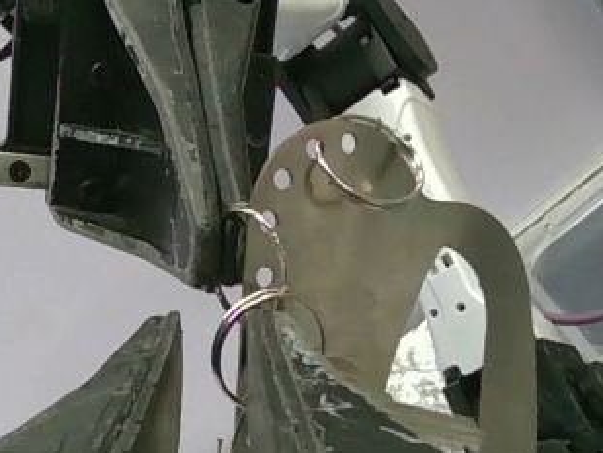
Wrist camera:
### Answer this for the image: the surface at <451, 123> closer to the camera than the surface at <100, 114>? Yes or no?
no

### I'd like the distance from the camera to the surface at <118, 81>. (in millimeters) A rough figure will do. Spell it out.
two hundred thirteen millimetres

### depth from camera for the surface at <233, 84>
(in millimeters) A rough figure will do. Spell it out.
one hundred eighty-three millimetres

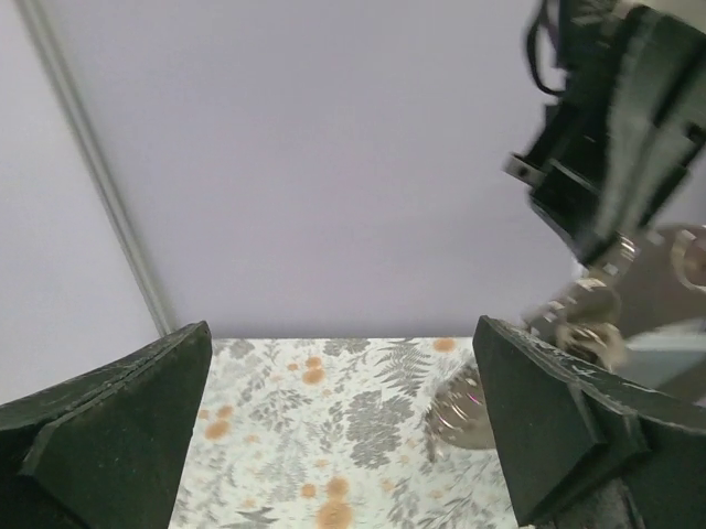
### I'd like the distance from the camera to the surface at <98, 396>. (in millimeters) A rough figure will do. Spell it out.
eighty-two millimetres

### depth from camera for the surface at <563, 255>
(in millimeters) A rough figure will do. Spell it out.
seven hundred sixty-four millimetres

